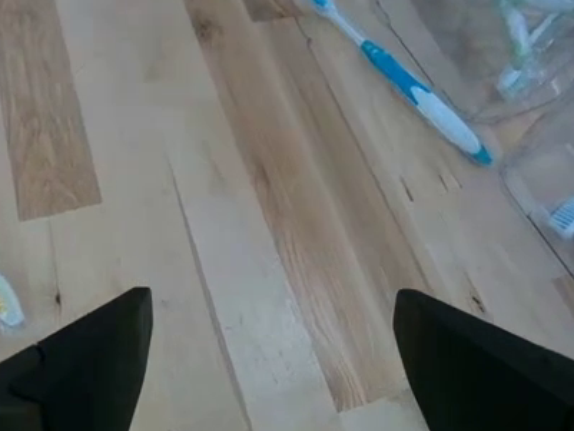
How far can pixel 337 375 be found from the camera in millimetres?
242

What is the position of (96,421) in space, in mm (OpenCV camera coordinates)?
(-31, 34, 71)

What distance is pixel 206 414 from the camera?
219 millimetres

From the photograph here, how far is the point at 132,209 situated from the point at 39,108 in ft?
0.300

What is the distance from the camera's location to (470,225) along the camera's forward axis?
30.0 centimetres

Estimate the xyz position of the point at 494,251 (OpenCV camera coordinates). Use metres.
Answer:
(0.124, 0.022, 0.296)

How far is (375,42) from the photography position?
35.3cm

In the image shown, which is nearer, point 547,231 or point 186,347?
point 186,347

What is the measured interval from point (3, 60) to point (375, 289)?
0.889 feet

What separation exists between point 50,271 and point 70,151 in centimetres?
7.5

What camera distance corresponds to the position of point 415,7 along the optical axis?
0.377m

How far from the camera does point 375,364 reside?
249mm

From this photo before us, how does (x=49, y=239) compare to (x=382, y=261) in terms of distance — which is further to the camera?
(x=382, y=261)

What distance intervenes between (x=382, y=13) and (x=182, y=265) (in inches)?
9.88

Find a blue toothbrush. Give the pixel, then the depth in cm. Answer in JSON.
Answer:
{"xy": [395, 73], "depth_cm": 33.4}

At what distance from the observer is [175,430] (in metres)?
0.213

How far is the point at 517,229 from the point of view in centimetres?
30.6

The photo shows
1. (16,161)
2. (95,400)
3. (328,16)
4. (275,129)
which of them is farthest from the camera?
(328,16)
